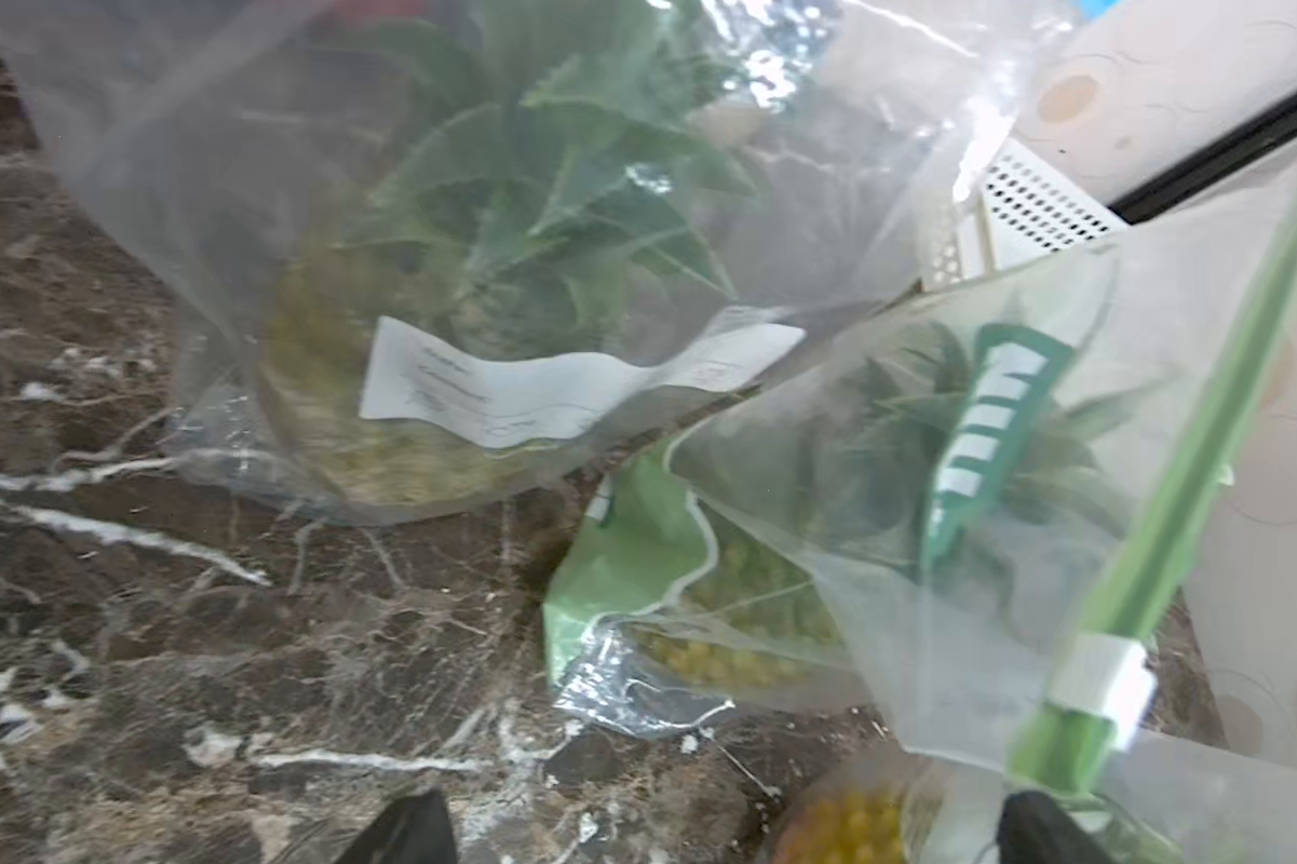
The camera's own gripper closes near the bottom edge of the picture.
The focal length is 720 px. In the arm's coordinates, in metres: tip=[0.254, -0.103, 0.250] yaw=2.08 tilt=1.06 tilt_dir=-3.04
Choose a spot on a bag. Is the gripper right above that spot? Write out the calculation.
Bag: at (873, 536)
Going straight down, the gripper lands at: (341, 816)
Error right in the image ≈ 0.071 m
Error up in the image ≈ 0.059 m
Image right, in the arm's axes = (cos(yaw), sin(yaw)) = (cos(2.08), sin(2.08)) = (-0.487, 0.873)
Image up, in the arm's axes = (-sin(yaw), cos(yaw)) = (-0.873, -0.487)
Move = error right * image right + error up * image up = 0.071 * (-0.487, 0.873) + 0.059 * (-0.873, -0.487) = (-0.086, 0.033) m
Target = tip + move = (0.254, -0.103) + (-0.086, 0.033) = (0.168, -0.070) m
Length of the move = sqrt((-0.086)^2 + 0.033^2) = 0.092 m
Lined up (within 0.02 m)? 0.092 >= 0.02, so no
